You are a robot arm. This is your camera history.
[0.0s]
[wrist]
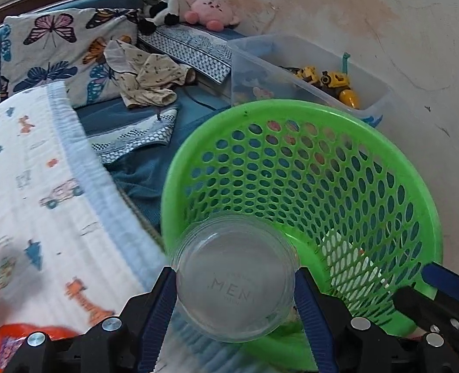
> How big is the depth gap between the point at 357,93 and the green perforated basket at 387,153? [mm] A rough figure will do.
466 mm
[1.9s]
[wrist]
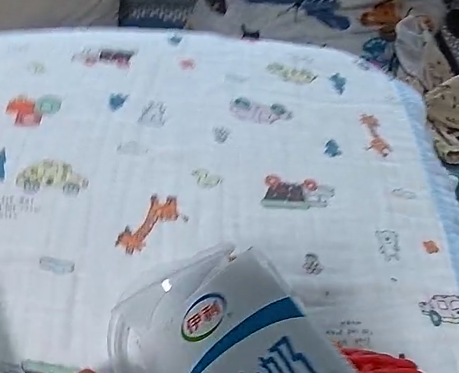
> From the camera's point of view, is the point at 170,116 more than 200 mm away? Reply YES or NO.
YES
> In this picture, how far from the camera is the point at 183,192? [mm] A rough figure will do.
294 mm
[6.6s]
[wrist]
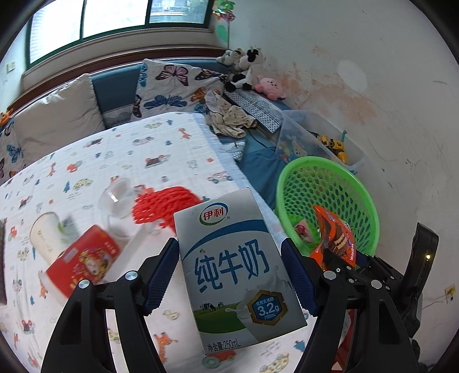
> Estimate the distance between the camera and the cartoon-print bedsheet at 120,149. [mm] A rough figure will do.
351 mm
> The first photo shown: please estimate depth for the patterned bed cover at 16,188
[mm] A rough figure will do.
224 mm
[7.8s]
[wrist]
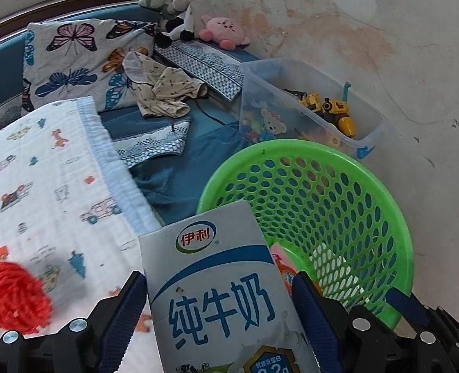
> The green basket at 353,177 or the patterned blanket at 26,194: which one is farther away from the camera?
the green basket
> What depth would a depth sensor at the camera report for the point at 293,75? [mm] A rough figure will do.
892 mm
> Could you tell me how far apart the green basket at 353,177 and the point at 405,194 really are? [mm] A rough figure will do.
631 mm
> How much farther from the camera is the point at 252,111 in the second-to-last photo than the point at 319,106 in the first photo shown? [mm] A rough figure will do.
732 mm
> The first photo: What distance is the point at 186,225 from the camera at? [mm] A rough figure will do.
212 mm
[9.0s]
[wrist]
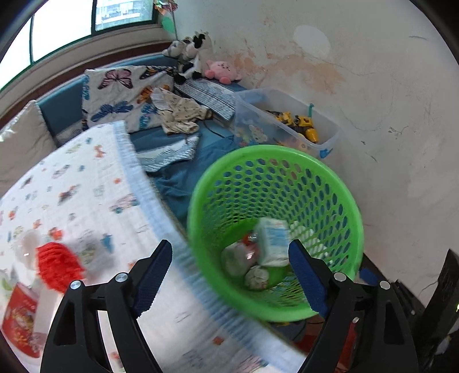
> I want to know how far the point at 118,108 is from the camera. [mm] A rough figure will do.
757 mm
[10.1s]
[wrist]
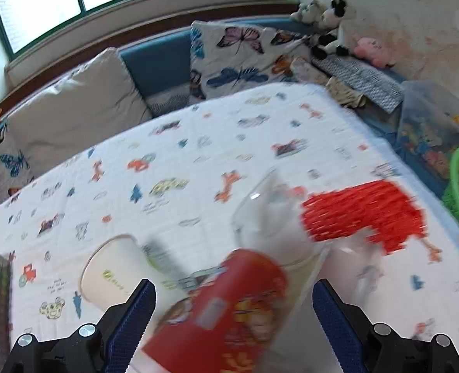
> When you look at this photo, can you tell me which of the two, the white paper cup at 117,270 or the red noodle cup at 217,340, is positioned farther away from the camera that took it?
the white paper cup
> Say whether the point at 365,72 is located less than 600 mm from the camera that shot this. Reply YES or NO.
NO
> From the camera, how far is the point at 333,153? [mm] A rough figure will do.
312 mm
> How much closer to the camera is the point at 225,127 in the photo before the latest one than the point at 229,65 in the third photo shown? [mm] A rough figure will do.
160 mm
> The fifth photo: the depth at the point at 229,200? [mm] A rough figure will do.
356 mm
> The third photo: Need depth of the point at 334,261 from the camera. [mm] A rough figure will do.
175 mm
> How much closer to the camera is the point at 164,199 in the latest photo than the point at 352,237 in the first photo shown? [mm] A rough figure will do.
62 mm
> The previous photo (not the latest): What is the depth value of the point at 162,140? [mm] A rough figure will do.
795 mm
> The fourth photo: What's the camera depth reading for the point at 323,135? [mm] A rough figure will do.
627 mm
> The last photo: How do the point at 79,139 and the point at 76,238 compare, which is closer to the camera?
the point at 76,238
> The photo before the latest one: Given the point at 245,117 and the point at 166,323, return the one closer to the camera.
the point at 166,323
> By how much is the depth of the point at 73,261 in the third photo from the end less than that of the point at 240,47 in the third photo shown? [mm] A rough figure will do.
864 mm
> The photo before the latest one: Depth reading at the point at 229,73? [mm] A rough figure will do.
855 mm
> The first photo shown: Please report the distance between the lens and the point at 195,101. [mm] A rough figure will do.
894 mm
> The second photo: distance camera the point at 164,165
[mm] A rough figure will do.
305 mm
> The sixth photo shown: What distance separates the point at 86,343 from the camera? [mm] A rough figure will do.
55 mm
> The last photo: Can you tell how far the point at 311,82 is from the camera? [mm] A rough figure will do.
948 mm
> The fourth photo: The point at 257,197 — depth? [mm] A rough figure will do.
380 mm
